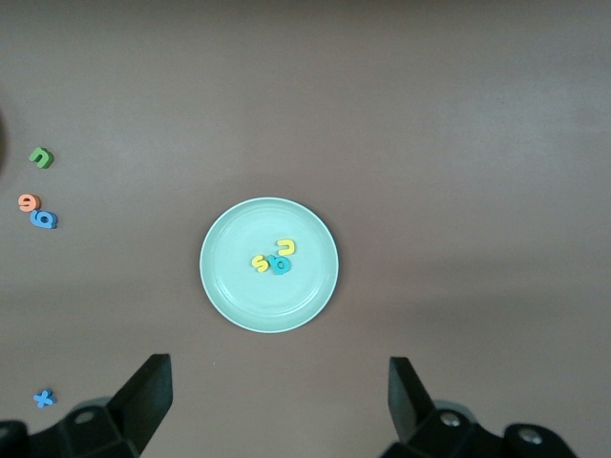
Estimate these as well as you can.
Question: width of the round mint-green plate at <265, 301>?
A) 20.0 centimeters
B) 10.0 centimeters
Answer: A

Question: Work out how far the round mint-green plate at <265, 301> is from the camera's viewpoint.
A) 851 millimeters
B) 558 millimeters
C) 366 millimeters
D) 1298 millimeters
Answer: B

